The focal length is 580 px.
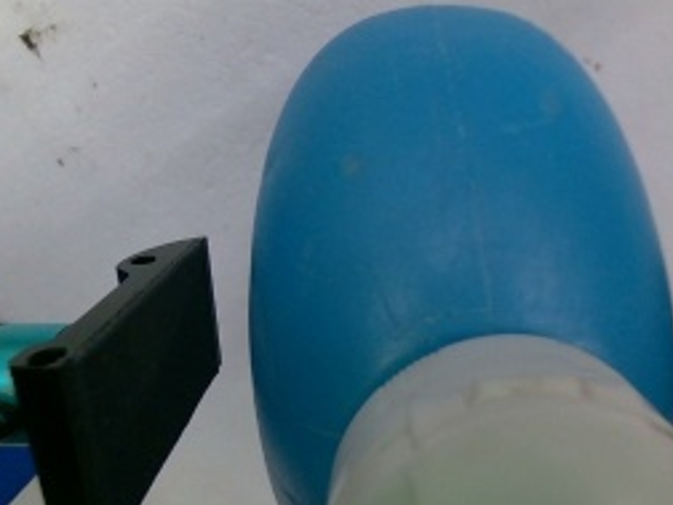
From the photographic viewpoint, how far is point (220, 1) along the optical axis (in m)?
0.213

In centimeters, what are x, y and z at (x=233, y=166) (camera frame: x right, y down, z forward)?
(-3.8, -3.2, 22.6)

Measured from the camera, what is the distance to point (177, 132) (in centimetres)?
22.4

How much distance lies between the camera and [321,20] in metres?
0.213

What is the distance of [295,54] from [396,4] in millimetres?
41

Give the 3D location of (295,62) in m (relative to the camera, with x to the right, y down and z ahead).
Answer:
(-0.015, -0.070, 0.217)

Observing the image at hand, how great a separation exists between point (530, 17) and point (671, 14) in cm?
5.5

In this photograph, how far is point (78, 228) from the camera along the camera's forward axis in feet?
0.770

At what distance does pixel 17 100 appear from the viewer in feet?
0.739

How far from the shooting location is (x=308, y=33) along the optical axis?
21.4 centimetres

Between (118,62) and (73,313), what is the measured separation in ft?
0.324

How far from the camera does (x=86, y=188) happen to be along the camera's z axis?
0.758 feet

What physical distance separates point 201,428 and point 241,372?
31mm

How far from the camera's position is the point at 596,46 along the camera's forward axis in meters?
0.208

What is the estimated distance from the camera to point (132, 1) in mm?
215

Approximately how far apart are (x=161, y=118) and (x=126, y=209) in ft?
0.122

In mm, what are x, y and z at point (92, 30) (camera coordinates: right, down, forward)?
(-86, -79, 218)

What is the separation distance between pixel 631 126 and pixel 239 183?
6.05 inches
